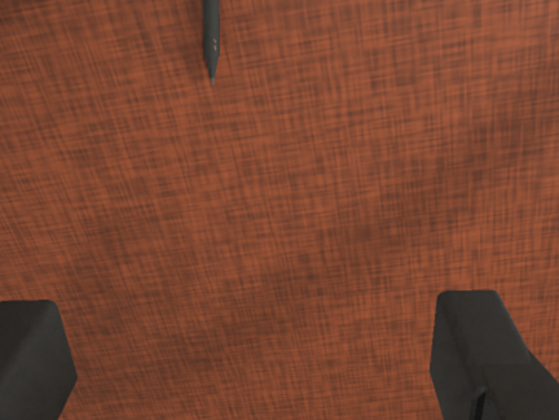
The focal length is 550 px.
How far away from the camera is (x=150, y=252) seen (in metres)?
0.643

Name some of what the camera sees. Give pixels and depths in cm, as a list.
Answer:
- marker [211,18]: 49.4 cm

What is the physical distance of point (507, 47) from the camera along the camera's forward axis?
1.676ft

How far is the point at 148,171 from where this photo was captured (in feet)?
1.939

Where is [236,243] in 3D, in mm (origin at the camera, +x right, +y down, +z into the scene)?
(-49, 38, 633)

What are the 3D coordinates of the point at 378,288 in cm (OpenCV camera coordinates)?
(11.9, 9.4, 65.8)

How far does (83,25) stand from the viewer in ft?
1.695

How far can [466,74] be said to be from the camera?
0.525m

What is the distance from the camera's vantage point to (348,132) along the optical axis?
1.838 feet

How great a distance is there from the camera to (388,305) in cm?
67.1

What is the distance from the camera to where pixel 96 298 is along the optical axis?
681mm
